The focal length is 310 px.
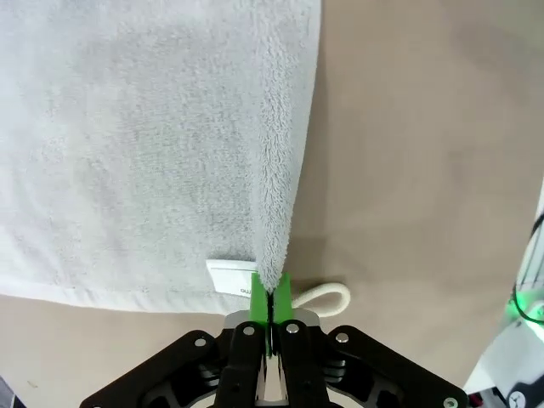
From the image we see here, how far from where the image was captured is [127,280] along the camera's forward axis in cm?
17.9

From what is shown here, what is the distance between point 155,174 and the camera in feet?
0.495

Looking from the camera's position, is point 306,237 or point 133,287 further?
point 133,287

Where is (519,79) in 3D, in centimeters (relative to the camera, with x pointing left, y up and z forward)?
(-13.6, 7.1, 11.8)

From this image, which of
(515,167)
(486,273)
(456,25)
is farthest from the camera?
(486,273)

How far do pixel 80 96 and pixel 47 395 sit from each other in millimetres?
386

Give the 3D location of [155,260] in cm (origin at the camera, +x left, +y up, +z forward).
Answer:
(6.8, -3.0, 17.1)

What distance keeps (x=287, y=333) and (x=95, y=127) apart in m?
0.138

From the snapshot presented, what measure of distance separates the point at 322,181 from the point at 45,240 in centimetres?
18.6

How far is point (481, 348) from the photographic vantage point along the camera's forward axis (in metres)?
0.191

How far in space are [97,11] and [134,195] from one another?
104 mm

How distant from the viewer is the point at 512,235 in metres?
0.153

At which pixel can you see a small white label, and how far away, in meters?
(231,276), 0.172 meters

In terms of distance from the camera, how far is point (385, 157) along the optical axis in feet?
0.464

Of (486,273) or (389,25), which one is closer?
(389,25)

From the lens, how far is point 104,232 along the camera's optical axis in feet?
0.546

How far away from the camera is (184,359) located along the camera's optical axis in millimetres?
90

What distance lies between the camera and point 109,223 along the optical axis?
0.164 metres
